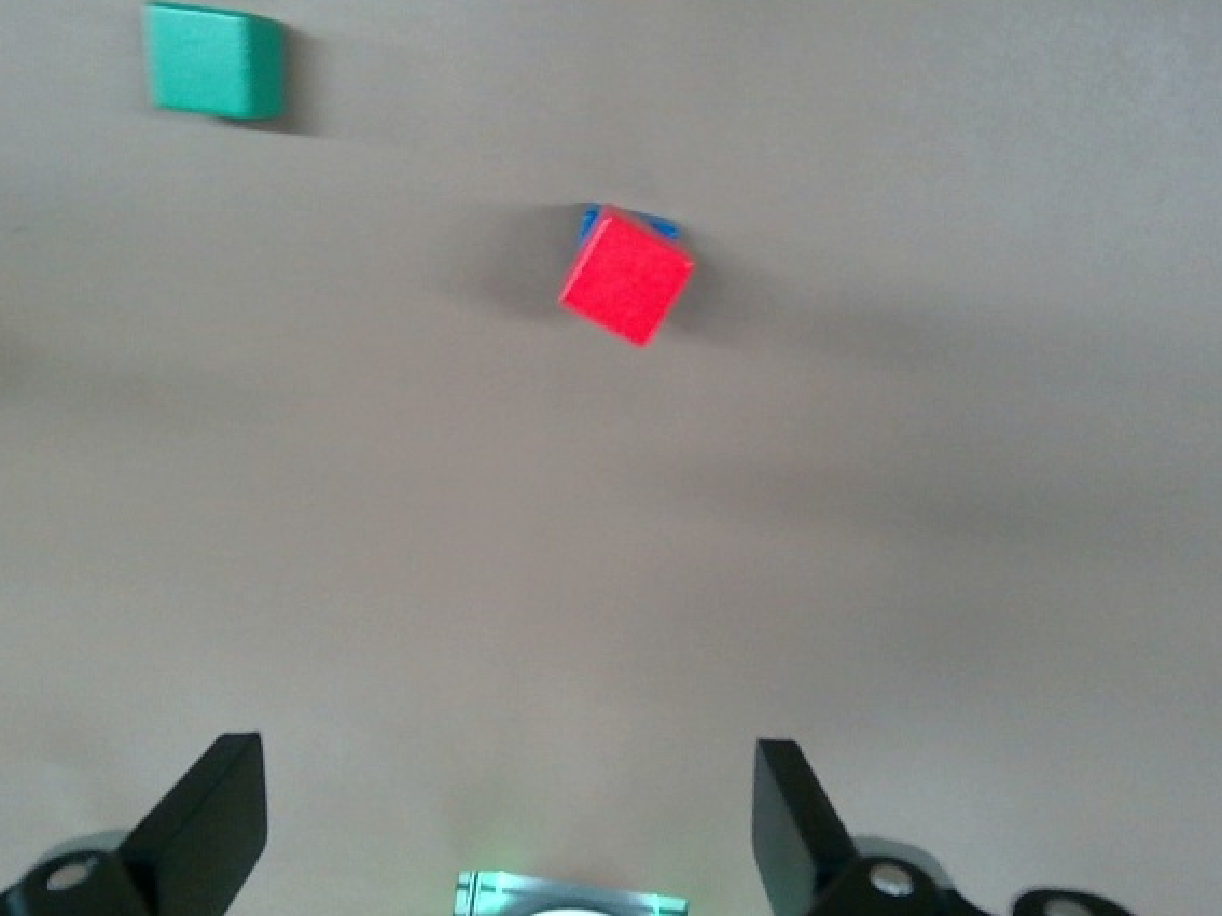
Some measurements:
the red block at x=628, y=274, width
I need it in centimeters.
about 5.4 cm
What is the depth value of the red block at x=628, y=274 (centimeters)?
about 41.3 cm
